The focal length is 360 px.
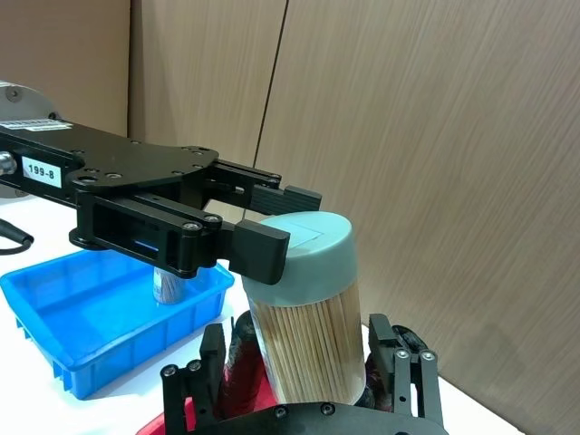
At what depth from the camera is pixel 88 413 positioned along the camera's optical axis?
1.259ft

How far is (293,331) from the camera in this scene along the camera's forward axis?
0.13 m

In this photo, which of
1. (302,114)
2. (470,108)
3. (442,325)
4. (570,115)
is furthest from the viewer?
(302,114)

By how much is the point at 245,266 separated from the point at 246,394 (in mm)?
291

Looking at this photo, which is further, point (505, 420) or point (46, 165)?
point (505, 420)

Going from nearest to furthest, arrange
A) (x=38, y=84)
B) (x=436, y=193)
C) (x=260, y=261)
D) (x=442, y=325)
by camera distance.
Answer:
(x=260, y=261)
(x=436, y=193)
(x=442, y=325)
(x=38, y=84)

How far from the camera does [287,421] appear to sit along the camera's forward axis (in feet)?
0.35

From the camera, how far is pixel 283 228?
140 mm

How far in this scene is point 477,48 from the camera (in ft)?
1.38

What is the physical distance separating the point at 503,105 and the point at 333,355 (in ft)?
1.36

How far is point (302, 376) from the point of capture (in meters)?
0.14

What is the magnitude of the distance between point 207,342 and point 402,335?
0.28 m

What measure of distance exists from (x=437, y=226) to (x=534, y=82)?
0.21 m

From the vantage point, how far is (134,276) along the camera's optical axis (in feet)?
1.88

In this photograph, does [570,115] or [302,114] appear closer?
[570,115]

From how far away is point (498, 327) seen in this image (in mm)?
489

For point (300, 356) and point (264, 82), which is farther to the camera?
point (264, 82)

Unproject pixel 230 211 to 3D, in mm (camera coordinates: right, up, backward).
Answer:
(-120, 13, -745)

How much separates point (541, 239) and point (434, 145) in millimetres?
174

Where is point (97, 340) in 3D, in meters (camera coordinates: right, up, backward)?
(-0.248, -0.159, -0.460)

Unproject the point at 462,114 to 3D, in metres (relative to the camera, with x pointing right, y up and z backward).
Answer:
(0.221, 0.131, -0.448)

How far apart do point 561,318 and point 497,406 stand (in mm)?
175

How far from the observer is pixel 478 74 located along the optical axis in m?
0.43
